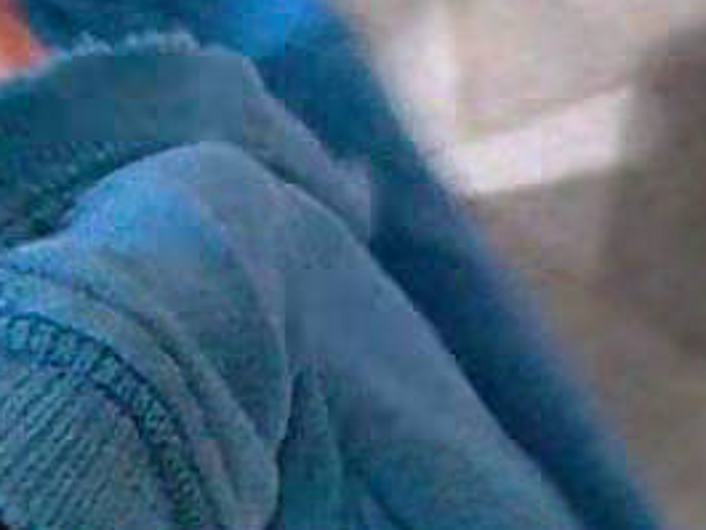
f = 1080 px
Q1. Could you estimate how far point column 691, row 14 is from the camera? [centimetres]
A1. 83.5 centimetres

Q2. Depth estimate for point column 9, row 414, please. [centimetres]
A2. 6.9 centimetres

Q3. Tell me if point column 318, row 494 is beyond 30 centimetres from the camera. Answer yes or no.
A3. no

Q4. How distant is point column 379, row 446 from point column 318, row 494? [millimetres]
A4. 8 millimetres

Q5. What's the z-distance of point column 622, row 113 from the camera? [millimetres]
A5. 829 millimetres

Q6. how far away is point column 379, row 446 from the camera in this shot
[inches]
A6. 4.6 inches

